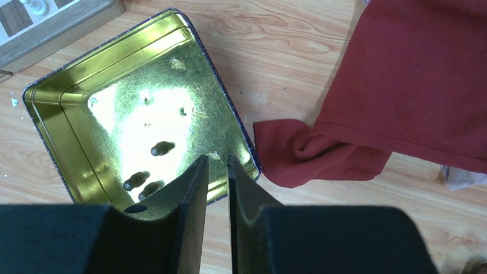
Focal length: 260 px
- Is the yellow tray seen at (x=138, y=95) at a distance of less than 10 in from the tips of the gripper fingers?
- Yes
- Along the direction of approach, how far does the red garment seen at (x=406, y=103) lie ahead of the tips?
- Around 2.7 in
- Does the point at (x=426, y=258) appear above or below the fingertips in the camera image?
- Below
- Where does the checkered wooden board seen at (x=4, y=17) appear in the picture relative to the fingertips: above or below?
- Above
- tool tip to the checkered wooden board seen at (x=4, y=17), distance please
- Around 11.1 in
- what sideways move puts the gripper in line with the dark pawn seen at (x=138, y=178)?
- Left: 3.5 in
